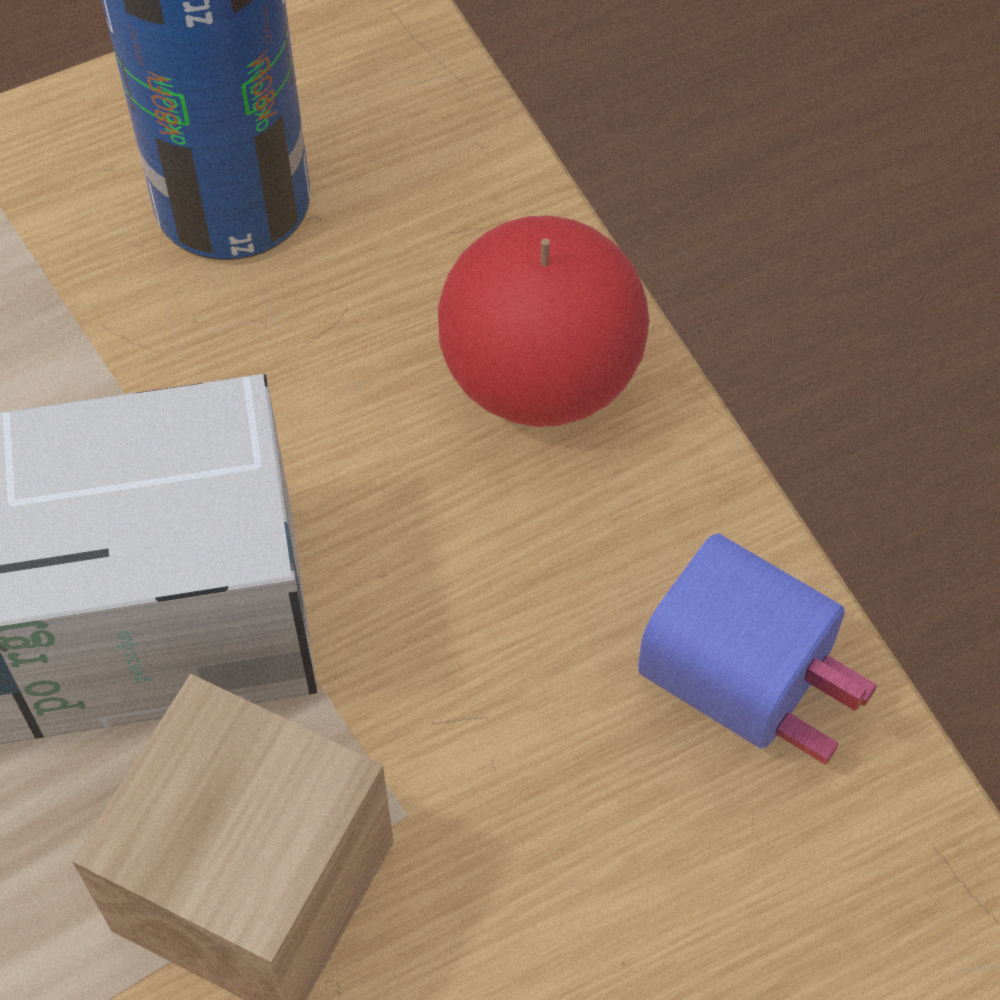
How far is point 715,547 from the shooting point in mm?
555

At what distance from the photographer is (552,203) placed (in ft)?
2.18

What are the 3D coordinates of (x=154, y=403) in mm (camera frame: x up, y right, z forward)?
(26, -95, 537)

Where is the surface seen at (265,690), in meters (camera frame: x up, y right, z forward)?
(-0.055, -0.068, 0.565)

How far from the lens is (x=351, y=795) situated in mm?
497

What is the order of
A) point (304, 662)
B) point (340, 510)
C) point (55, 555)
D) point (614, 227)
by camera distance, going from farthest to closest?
point (614, 227)
point (340, 510)
point (304, 662)
point (55, 555)

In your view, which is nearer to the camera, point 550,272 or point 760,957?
point 760,957

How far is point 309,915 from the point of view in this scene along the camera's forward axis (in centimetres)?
49.3

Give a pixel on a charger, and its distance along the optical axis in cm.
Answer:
(749, 647), 53.9 cm

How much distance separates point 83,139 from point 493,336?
192 millimetres

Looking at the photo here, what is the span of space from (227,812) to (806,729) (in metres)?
0.17

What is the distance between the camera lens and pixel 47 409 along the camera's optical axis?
0.54 meters

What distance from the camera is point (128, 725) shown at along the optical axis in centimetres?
56.9

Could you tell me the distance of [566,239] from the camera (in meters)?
0.58

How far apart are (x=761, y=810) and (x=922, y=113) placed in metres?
1.37

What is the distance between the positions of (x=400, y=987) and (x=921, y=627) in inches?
42.51

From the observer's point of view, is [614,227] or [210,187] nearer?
[210,187]

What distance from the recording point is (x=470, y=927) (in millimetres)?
539
